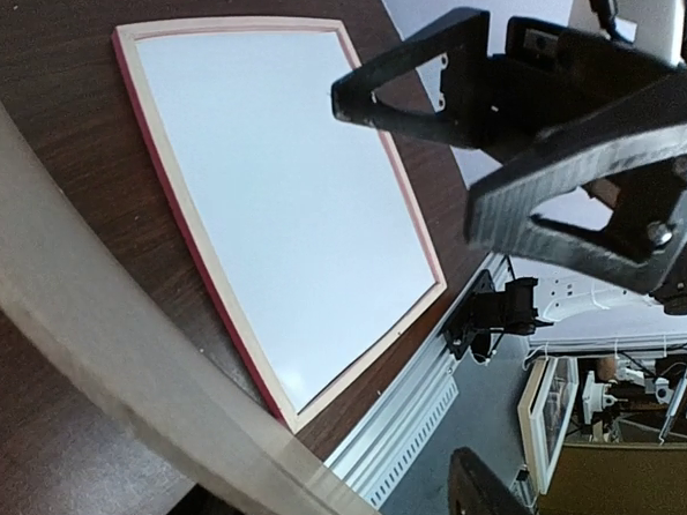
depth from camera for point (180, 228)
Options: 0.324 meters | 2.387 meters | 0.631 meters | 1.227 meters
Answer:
0.324 meters
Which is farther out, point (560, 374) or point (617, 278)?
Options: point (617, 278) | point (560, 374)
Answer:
point (560, 374)
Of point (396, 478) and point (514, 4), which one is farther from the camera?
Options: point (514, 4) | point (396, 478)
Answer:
point (514, 4)
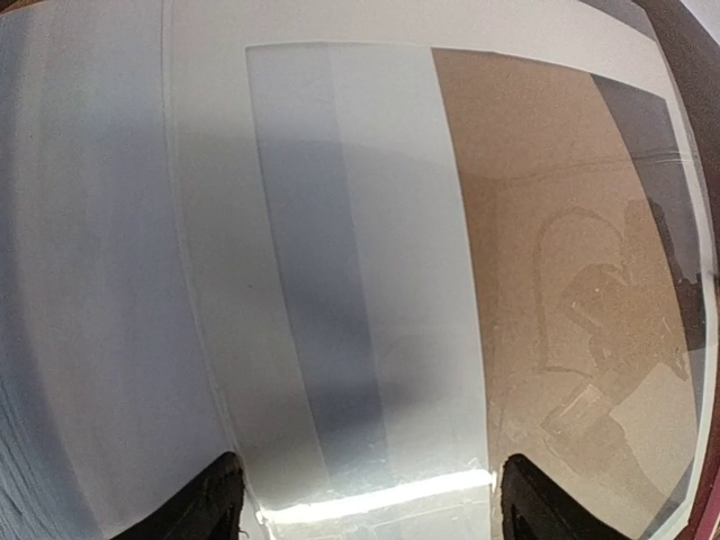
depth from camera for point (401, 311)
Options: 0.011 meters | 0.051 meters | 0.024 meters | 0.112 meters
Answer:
0.112 meters
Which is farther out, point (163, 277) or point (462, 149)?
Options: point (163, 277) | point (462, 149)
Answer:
point (462, 149)
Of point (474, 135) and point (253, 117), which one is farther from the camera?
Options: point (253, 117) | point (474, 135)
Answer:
point (474, 135)
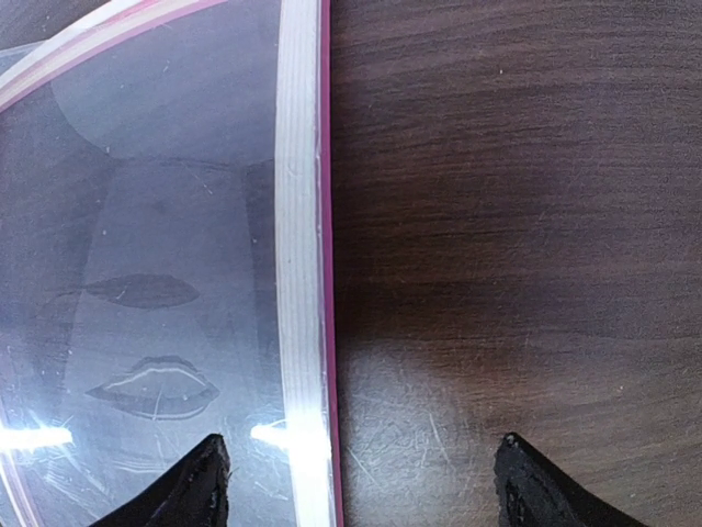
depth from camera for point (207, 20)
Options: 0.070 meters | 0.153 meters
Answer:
0.153 meters
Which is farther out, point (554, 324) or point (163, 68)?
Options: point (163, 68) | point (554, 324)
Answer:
point (163, 68)
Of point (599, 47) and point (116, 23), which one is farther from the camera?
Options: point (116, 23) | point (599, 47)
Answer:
point (116, 23)
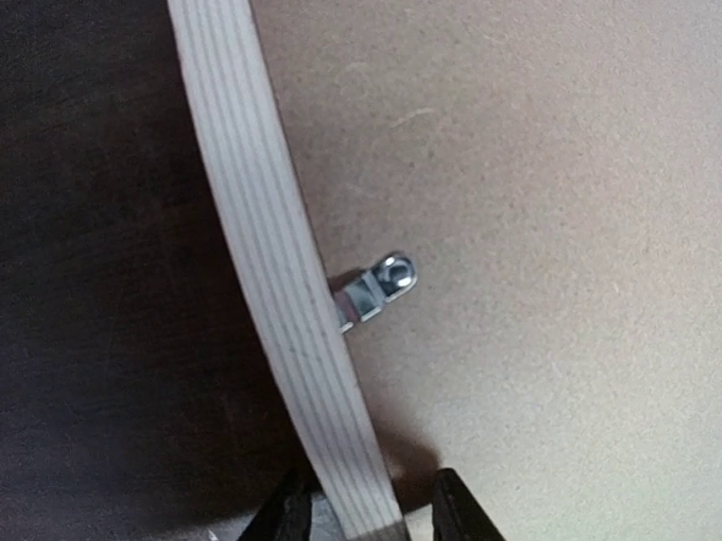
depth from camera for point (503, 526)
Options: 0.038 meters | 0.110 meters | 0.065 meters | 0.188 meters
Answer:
0.110 meters
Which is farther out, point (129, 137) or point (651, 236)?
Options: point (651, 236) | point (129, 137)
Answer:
point (651, 236)
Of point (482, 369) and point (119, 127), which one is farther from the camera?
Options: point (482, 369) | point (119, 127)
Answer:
point (482, 369)
